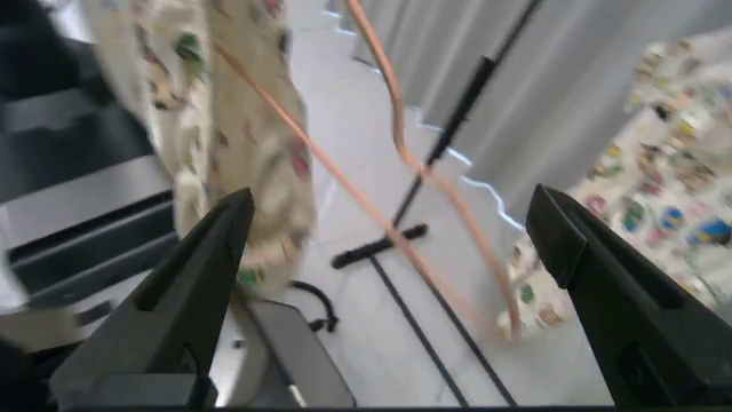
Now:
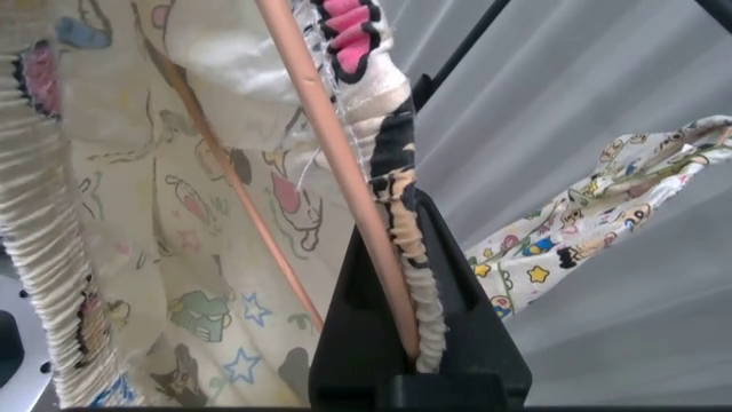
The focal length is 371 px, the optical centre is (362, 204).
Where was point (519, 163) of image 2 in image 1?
[582, 131]
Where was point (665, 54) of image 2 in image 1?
out of view
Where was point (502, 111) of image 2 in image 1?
[555, 82]
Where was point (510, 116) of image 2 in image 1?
[564, 85]
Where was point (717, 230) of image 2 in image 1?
out of view
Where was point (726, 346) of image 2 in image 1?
out of view
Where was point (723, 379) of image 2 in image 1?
out of view
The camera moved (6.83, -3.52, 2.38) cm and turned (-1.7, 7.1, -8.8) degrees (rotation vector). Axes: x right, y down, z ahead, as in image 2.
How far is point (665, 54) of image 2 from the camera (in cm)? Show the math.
In image 1: out of view, so can't triangulate
Depth ~ 92.5 cm
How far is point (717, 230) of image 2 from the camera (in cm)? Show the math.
In image 1: out of view, so can't triangulate
Depth ~ 88.1 cm
